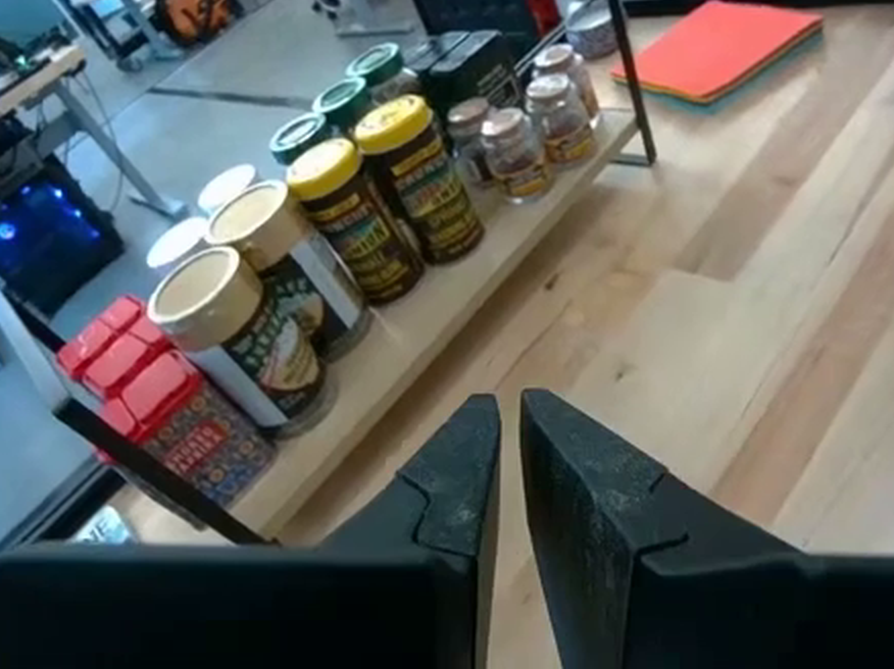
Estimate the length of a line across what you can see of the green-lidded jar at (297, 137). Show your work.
Actual size ≈ 4.3 cm
Edges: (274, 154), (323, 118)
Size in the image = sqrt((323 - 274)^2 + (154 - 118)^2) = 61 px
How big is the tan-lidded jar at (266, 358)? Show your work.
Actual size ≈ 12.1 cm
Edges: (176, 269), (322, 414)
Size in the image = sqrt((322 - 176)^2 + (414 - 269)^2) = 206 px
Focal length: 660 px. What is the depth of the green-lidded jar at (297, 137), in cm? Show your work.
Depth = focal length * actual size / size in the image = 660 * 4.3 / 61 = 46.5 cm
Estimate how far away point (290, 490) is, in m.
0.379
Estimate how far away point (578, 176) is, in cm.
47.6
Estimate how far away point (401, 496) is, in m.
0.070
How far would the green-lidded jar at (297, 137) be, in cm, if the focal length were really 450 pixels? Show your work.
Depth = focal length * actual size / size in the image = 450 * 4.3 / 61 = 31.7 cm
